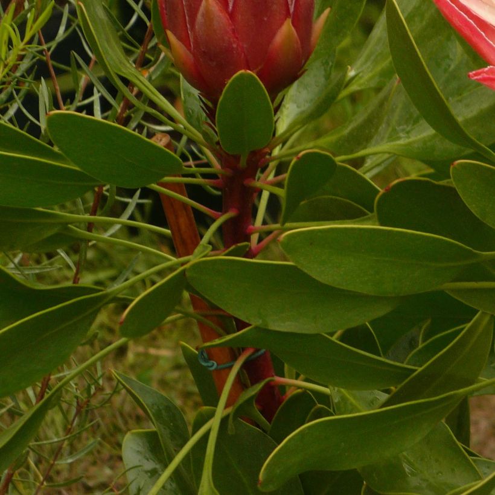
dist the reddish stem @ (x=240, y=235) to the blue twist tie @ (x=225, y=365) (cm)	7.7
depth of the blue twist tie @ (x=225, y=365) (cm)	69.9
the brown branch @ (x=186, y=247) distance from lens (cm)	70.9
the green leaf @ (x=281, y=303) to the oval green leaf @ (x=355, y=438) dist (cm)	7.7
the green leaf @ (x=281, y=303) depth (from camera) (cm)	59.9
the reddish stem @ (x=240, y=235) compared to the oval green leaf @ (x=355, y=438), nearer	oval green leaf
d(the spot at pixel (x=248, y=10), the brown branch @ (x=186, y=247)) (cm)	16.2
